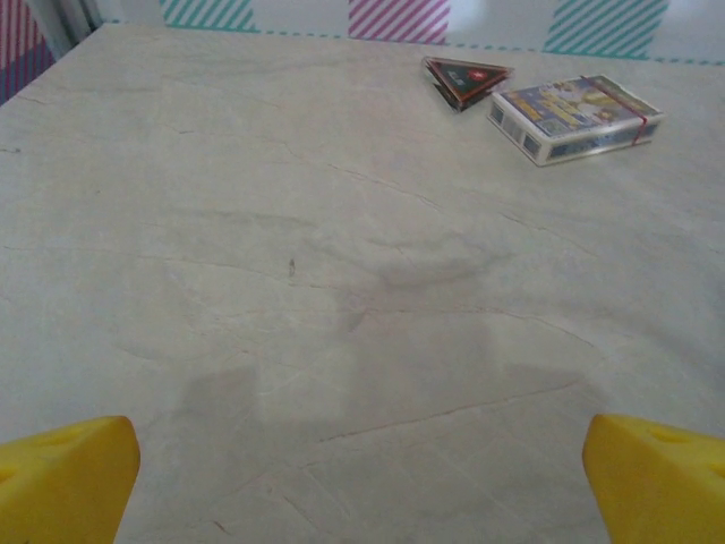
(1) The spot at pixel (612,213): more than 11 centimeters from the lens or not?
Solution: yes
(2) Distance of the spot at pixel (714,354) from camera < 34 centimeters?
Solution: yes
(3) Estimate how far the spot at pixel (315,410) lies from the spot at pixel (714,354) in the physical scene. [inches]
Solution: That's roughly 6.4 inches.
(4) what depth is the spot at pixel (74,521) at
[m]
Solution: Maybe 0.075 meters.
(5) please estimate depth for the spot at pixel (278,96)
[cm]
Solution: Estimated at 31.0 centimeters.
